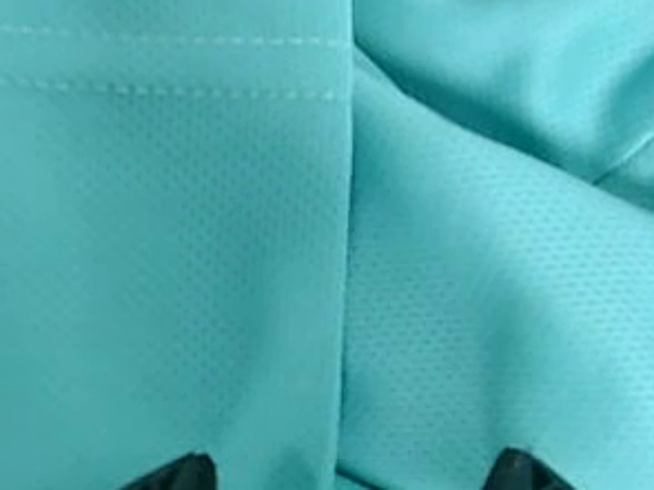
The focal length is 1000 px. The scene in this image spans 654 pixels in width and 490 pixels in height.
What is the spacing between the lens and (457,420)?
0.440ft

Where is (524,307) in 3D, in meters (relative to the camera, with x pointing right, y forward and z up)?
(0.027, 0.137, -0.009)

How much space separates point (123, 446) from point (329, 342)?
3.1 cm

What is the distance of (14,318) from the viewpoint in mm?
133

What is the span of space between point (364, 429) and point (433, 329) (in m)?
0.02

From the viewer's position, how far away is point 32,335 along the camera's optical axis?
0.435 feet

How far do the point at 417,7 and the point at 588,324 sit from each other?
2.28 inches

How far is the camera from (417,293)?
0.14m

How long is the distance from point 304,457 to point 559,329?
0.128 ft

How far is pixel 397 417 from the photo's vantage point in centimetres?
13.4

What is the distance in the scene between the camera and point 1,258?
0.13 metres

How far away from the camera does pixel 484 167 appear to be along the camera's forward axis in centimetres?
13.9

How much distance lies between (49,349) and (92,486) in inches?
0.75

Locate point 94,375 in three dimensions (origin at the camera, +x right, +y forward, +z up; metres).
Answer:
(-0.031, 0.132, -0.017)

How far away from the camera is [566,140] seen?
0.513 ft

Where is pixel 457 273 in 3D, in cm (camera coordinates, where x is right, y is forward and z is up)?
(1.8, 14.0, -0.4)

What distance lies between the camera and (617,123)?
0.15 m

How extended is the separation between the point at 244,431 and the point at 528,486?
3.9 cm
